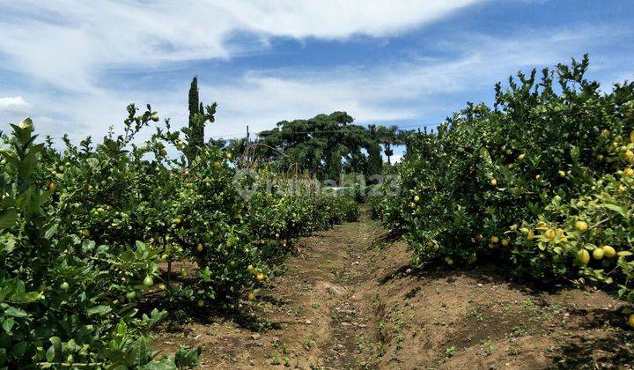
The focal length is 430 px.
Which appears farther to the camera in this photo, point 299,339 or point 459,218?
point 459,218

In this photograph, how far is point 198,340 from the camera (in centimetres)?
480

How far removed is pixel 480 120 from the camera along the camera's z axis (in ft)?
25.9

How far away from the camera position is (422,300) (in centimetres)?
611

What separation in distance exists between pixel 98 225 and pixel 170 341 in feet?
4.90

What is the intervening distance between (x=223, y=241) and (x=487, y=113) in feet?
16.3

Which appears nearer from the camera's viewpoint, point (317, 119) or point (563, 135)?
point (563, 135)

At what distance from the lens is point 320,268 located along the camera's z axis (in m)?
10.1

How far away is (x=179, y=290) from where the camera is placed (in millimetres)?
4938

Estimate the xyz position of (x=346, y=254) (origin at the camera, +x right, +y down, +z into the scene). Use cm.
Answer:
(88, 206, 1279)

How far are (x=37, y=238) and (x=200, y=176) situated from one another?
398cm

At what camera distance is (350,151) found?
51.3 metres

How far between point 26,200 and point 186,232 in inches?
141

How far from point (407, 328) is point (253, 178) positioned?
2867 millimetres

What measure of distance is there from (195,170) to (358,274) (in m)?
5.36

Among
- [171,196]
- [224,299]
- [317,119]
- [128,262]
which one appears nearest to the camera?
[128,262]

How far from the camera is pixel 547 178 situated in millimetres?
5781

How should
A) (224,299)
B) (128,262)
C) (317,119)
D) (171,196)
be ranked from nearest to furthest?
1. (128,262)
2. (171,196)
3. (224,299)
4. (317,119)

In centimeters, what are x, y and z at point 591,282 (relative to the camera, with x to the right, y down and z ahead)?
(331, 117, 519)

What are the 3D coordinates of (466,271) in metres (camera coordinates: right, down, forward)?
(2.35, 1.36, 6.77)

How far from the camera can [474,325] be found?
16.1 ft

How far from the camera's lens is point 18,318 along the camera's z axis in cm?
164

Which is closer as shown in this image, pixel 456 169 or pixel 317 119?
pixel 456 169
